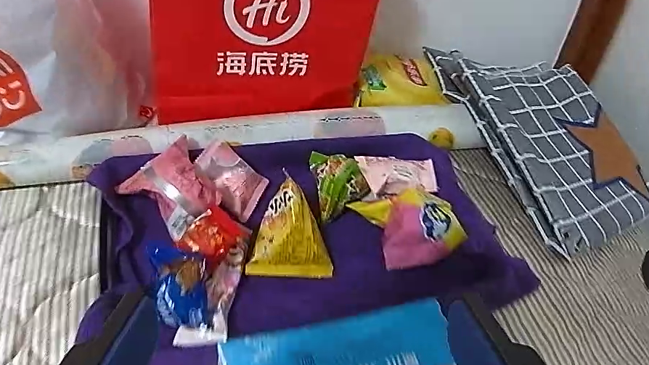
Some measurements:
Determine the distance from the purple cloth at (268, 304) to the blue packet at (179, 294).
77 mm

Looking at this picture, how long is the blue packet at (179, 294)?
56 mm

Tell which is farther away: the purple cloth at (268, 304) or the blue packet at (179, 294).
The purple cloth

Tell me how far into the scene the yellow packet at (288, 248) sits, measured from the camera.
355 mm

